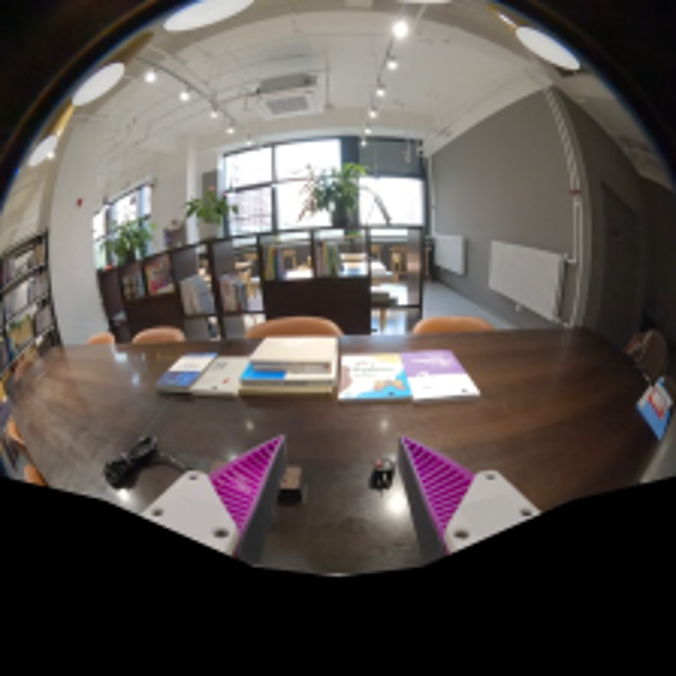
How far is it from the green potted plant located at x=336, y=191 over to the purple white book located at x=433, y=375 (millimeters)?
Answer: around 1535 mm
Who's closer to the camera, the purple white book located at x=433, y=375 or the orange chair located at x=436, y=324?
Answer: the purple white book
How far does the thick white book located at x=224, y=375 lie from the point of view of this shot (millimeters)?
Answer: around 795 mm
